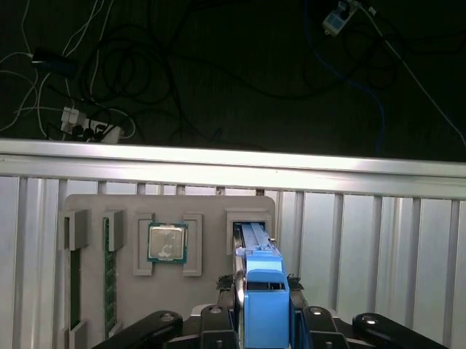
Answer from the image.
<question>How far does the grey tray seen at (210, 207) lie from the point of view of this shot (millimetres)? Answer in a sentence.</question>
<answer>The distance between the lens and the grey tray seen at (210, 207) is 278 mm.</answer>
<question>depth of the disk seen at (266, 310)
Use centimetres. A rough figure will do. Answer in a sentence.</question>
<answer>From the viewpoint of this photo, the disk seen at (266, 310) is 13 cm away.</answer>
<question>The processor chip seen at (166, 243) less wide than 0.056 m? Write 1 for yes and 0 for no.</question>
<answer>1</answer>
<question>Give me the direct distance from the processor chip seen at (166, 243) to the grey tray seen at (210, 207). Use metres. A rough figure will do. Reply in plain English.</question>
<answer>Straight-line distance, the processor chip seen at (166, 243) to the grey tray seen at (210, 207): 0.05 m.</answer>
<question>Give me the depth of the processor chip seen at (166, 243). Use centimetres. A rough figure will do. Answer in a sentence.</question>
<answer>In camera coordinates, the processor chip seen at (166, 243) has a depth of 27 cm.</answer>
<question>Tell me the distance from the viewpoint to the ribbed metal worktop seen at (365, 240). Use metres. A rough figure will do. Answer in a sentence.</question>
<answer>From where the picture was taken, the ribbed metal worktop seen at (365, 240) is about 0.29 m away.</answer>
